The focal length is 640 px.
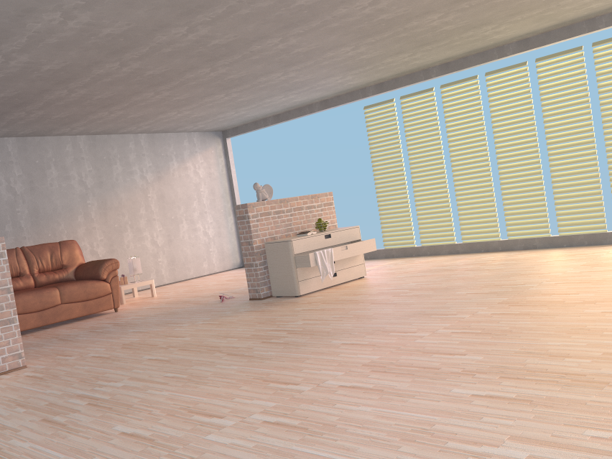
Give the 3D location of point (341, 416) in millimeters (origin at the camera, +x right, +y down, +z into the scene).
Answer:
(156, 823, 2793)

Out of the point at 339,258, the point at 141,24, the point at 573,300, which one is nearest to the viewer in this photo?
the point at 573,300

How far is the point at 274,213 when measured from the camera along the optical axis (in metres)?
7.11

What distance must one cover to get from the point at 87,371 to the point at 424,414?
2.78 metres

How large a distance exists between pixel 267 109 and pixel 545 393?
25.0ft

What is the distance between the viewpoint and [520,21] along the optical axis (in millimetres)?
6595

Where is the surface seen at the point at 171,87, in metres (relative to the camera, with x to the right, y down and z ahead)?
(-1.51, -1.59, 7.11)

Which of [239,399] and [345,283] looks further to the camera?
[345,283]

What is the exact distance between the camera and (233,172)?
1138cm

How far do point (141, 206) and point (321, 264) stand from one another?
4.50 metres

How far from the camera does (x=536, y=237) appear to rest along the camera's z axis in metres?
7.73

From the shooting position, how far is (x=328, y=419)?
9.12 ft

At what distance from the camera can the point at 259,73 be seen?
7116mm

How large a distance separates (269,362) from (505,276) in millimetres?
2900

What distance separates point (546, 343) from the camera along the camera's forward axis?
348cm

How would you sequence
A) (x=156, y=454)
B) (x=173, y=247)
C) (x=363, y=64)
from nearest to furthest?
(x=156, y=454) → (x=363, y=64) → (x=173, y=247)

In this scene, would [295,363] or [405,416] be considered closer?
[405,416]

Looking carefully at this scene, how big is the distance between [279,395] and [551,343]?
150cm

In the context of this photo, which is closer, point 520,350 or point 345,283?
point 520,350

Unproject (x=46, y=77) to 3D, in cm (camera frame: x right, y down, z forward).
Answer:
(-240, -141, 586)

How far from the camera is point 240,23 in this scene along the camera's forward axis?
5.14 metres

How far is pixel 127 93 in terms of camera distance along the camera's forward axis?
7052mm

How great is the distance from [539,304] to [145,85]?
15.0 feet
